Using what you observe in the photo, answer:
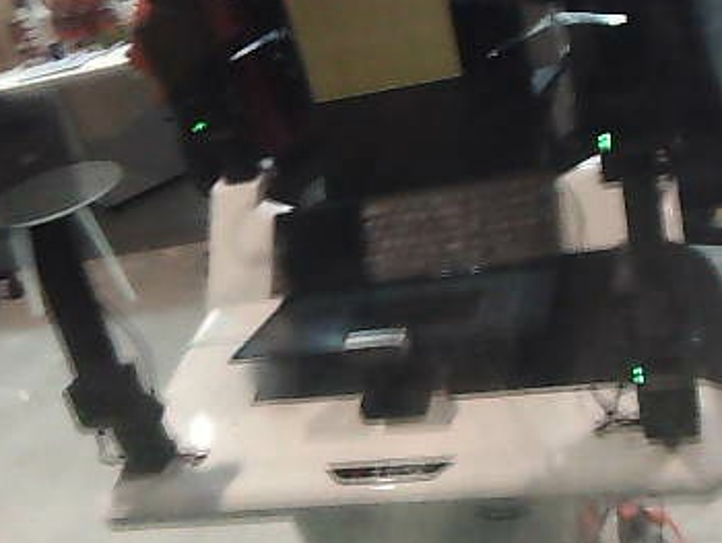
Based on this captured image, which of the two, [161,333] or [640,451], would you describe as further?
[161,333]

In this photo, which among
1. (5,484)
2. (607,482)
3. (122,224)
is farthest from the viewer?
(122,224)

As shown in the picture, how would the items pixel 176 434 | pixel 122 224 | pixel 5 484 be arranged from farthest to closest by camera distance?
pixel 122 224 → pixel 5 484 → pixel 176 434

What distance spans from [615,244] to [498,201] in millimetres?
179

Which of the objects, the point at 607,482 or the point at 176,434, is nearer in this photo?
the point at 607,482

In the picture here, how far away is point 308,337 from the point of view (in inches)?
50.98

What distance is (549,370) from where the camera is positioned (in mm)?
1117

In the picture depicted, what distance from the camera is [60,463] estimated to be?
2.563m

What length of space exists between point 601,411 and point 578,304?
0.665 feet

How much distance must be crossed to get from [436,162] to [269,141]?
288 millimetres

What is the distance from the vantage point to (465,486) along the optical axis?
997 mm

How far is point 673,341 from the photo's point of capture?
3.184 feet

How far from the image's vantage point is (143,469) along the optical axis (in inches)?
45.25

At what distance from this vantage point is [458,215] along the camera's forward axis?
1389mm

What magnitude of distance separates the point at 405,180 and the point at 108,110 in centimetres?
276.7

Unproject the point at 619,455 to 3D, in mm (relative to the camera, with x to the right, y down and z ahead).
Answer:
(271, 192, 983)

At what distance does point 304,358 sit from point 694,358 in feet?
1.665

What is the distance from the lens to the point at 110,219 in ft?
14.071

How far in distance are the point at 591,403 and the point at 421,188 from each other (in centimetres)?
50.0

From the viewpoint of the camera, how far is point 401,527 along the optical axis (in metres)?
1.013

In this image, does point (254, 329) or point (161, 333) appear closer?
point (254, 329)

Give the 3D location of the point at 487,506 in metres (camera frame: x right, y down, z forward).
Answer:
(0.134, 0.249, 0.989)

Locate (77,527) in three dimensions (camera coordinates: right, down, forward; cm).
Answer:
(-69.5, 62.7, 228.9)
